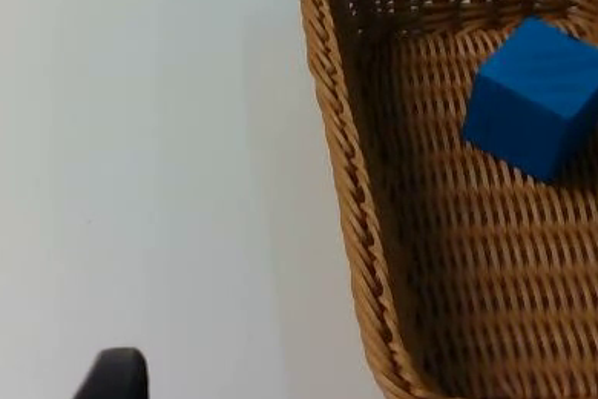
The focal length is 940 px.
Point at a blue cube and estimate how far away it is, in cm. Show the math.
Position in the image: (538, 97)
Opposite edges: (505, 160), (568, 34)
Size in the image = √((568 − 505)² + (160 − 34)²) = 141 px
Actual size ≈ 6.9 cm
Depth = focal length × actual size ÷ size in the image = 940 × 6.9 ÷ 141 = 46.0 cm
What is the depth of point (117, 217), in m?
0.495
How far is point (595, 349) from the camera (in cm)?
41.6
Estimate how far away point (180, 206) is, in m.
0.496
